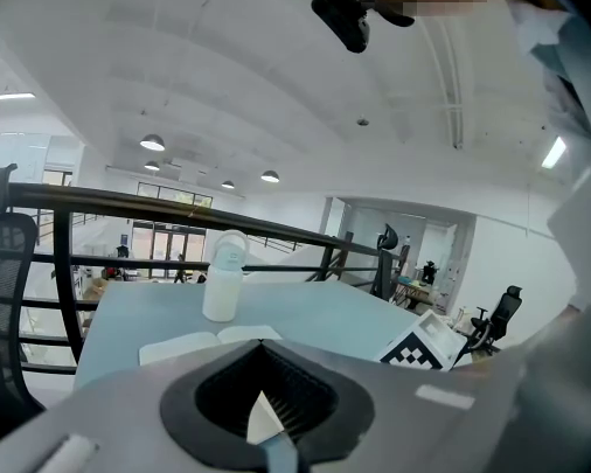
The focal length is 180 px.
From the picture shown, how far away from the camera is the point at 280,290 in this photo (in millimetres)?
710

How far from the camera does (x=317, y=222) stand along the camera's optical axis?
501.9 centimetres

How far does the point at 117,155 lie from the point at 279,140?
5.029m

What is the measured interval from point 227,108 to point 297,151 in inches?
92.06

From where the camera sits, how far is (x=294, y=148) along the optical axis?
16.364ft

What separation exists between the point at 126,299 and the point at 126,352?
0.191 meters

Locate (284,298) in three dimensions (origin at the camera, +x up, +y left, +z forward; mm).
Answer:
(-231, 37, 636)

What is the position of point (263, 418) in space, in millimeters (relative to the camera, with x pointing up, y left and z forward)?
(-238, 31, 160)

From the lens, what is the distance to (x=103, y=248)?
3.421m

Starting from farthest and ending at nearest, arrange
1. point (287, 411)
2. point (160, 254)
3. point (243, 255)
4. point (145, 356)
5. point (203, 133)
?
1. point (160, 254)
2. point (203, 133)
3. point (243, 255)
4. point (145, 356)
5. point (287, 411)

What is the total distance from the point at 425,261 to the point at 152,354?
5.534m

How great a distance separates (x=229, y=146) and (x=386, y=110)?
4.214m

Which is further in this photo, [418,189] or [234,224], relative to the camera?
[418,189]

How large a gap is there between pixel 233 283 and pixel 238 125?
15.777 ft

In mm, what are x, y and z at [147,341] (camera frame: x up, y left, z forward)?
(-189, 261, 216)

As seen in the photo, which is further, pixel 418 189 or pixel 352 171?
pixel 352 171

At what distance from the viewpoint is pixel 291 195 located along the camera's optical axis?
5502 mm

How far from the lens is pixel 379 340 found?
1.580 feet

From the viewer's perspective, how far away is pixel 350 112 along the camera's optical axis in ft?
10.798

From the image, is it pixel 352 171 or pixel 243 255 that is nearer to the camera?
pixel 243 255

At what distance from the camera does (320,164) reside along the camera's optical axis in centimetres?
496.5

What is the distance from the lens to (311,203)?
512.5cm

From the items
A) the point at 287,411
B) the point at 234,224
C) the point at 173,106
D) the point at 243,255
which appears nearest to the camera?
the point at 287,411
